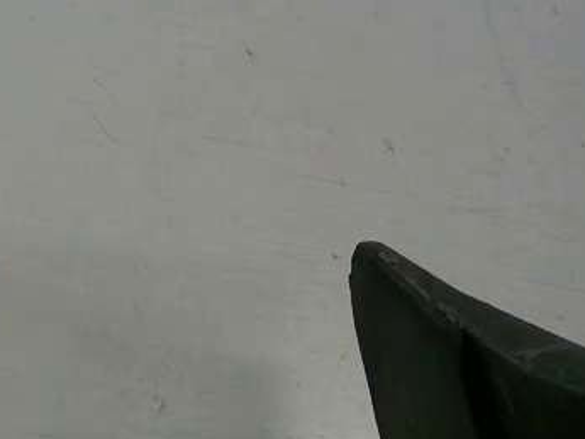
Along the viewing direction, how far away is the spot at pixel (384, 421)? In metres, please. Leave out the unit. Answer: 0.131
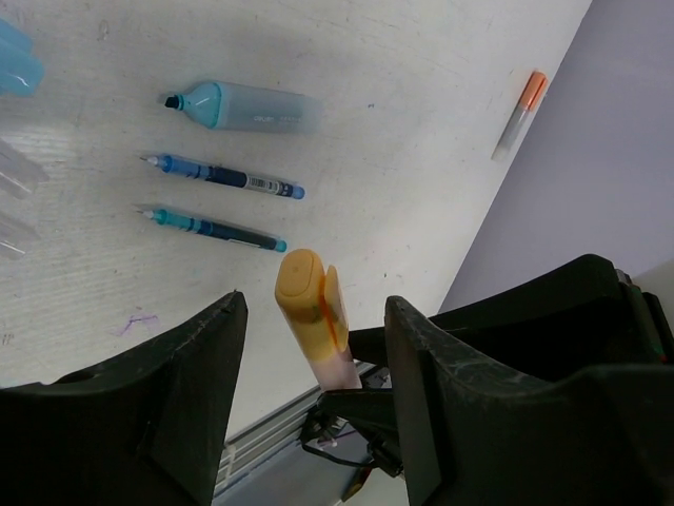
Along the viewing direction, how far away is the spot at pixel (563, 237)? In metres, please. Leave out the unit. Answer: 0.657
